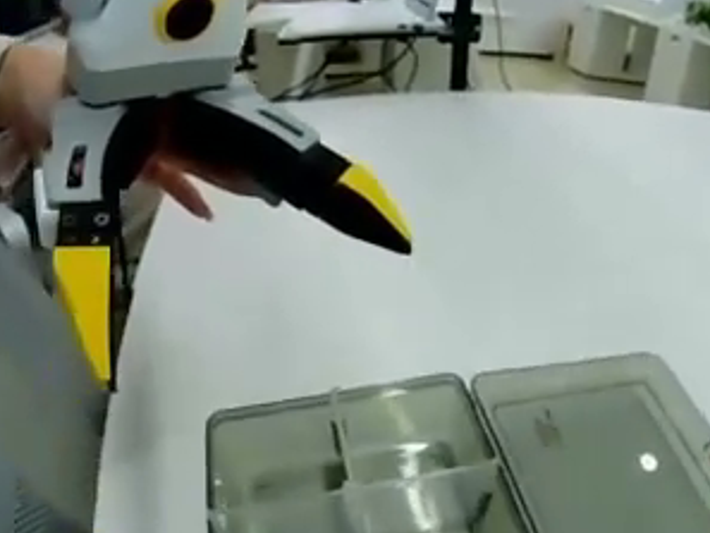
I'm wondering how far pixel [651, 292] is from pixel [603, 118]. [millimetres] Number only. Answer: 474
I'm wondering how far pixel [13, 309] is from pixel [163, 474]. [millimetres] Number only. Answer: 132
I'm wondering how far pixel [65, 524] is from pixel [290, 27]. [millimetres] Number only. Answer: 818
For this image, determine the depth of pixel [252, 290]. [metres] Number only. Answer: 0.360
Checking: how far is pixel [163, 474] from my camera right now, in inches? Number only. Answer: 9.3
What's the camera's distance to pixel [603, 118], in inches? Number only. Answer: 27.6
